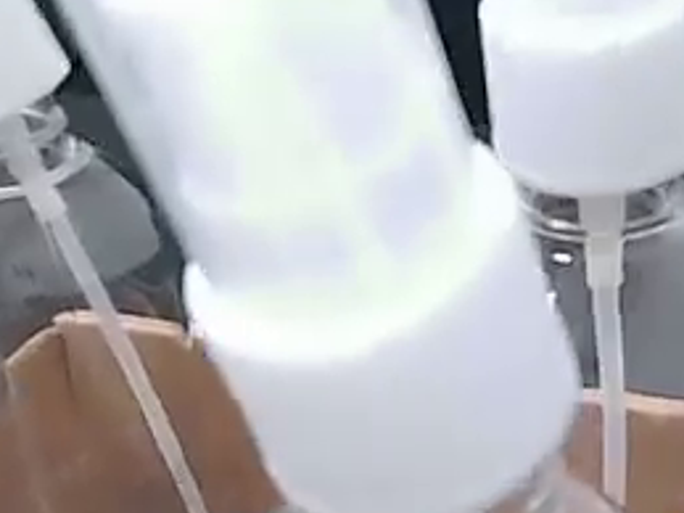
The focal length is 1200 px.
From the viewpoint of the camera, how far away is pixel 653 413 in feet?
0.450

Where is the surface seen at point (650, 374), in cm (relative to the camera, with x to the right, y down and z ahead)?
(3.5, 1.3, 13.5)

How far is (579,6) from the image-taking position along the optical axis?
0.114m

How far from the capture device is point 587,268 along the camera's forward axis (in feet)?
0.424

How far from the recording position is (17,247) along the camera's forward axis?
164 millimetres

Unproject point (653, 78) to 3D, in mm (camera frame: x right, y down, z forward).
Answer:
(30, -17, 114)

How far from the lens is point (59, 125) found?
0.166 m

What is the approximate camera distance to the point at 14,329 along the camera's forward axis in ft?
0.567

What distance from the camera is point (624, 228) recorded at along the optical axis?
5.06 inches

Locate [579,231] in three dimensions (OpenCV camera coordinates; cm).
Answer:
(2.6, -0.3, 12.9)

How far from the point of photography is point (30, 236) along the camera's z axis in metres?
0.165

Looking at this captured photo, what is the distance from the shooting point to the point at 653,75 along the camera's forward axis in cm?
11.4
